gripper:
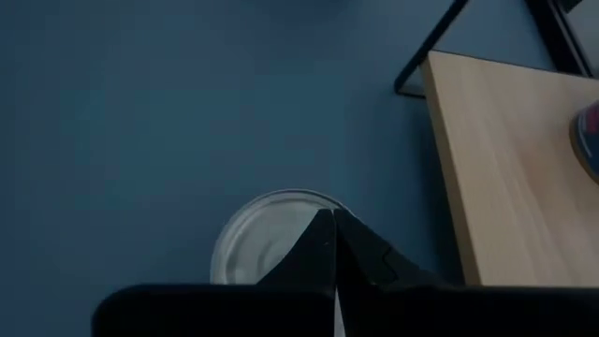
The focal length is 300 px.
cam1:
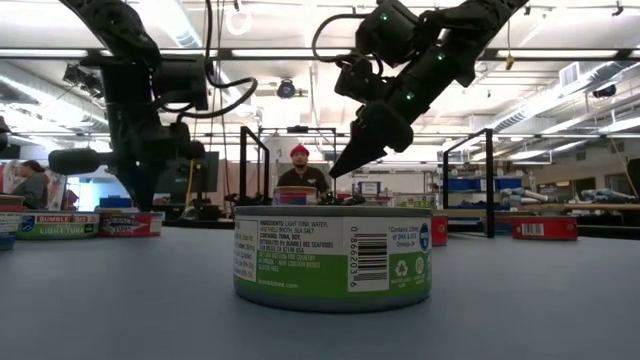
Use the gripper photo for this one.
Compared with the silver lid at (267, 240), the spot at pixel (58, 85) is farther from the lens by 0.038 m.
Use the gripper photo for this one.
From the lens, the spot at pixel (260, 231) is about 0.156 m away.
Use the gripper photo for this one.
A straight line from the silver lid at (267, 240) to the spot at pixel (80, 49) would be 0.187 m long.
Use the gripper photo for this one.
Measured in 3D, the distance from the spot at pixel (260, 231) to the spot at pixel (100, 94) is 0.143 m.
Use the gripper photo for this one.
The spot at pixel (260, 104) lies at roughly 0.223 m from the camera.
